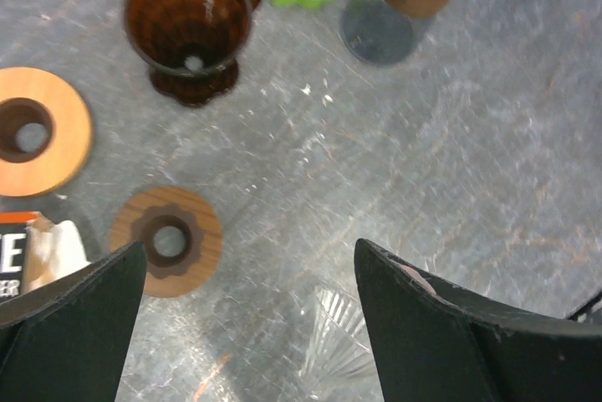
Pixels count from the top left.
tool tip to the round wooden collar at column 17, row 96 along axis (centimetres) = 20.2
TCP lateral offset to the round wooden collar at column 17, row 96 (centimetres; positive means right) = -21.1
